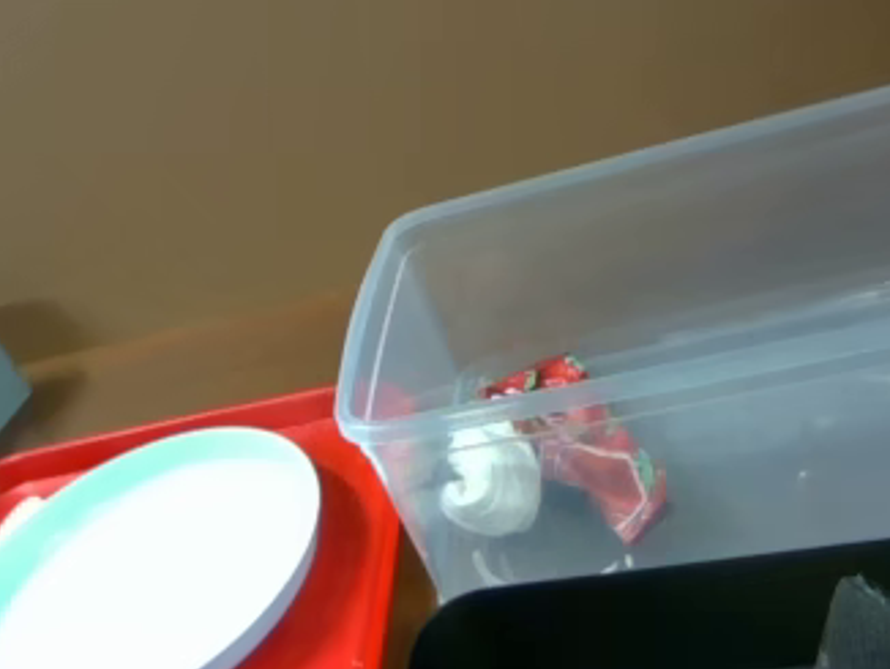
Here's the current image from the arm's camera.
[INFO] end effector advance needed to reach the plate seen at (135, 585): 25cm.
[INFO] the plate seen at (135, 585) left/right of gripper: Left.
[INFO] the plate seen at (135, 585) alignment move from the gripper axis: 12cm to the left, 23cm down.
